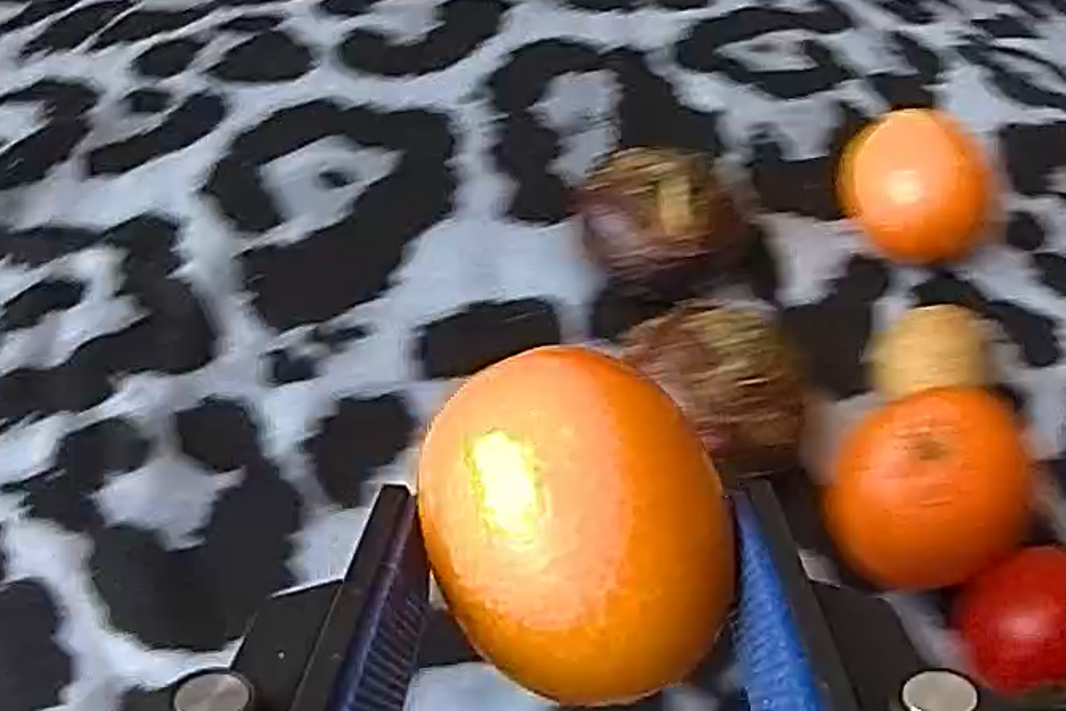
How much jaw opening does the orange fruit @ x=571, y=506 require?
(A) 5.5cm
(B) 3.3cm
B
